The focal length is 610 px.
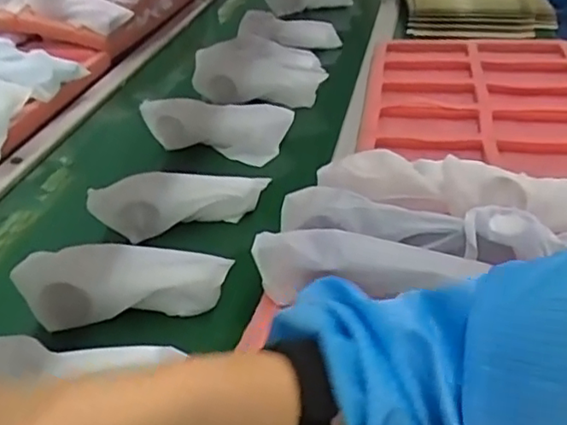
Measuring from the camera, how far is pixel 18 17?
1064mm

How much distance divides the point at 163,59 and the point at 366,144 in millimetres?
583

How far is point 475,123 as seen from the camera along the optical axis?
831mm

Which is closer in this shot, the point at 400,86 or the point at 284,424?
the point at 284,424

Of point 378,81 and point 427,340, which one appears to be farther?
point 378,81

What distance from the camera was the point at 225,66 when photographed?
929mm

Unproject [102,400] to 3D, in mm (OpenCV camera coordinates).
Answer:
(-79, 82, 266)

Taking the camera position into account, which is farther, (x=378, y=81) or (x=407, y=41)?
(x=407, y=41)

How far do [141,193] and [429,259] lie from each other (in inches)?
12.54

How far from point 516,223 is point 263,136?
383 mm

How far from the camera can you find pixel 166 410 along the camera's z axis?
27.6 centimetres

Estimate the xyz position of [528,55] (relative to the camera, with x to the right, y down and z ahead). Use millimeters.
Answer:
(403, -259, 1001)

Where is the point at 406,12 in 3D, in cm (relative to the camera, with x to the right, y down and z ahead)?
(24.5, -39.7, 121.2)

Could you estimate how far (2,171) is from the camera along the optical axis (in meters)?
0.819

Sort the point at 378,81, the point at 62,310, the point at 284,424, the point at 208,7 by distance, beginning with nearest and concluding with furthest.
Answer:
the point at 284,424, the point at 62,310, the point at 378,81, the point at 208,7

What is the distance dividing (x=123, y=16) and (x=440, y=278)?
80.9 centimetres

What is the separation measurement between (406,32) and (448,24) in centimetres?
8.5

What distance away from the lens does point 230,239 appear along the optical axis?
70.2 cm

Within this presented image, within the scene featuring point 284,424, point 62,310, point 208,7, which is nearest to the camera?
point 284,424

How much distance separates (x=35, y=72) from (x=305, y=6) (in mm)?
610

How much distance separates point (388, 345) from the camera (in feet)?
1.122

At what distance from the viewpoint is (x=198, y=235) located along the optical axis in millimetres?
696

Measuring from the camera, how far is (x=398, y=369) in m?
0.338
